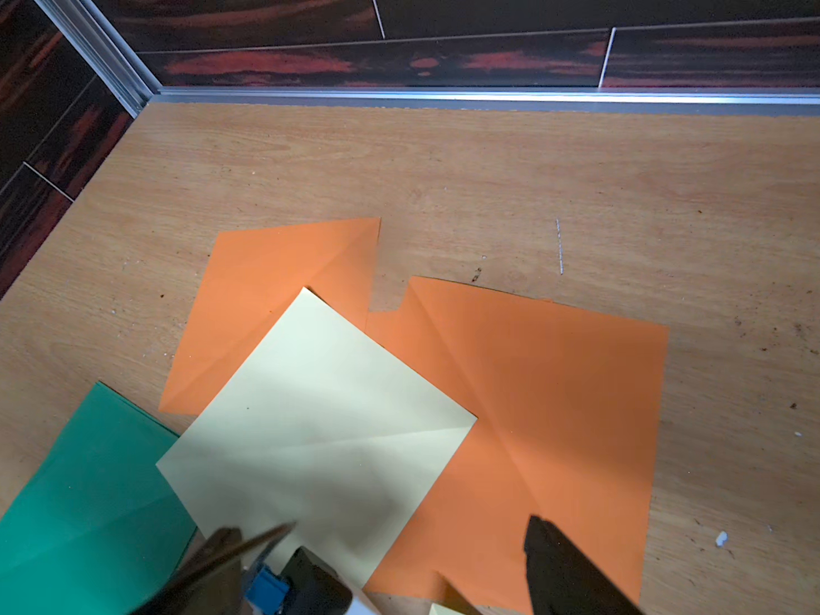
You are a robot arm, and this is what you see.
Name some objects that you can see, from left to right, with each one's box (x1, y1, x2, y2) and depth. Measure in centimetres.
1. pale yellow paper: [157, 290, 476, 587], 29.3 cm
2. orange paper: [159, 218, 379, 415], 37.8 cm
3. orange paper: [365, 277, 667, 615], 25.5 cm

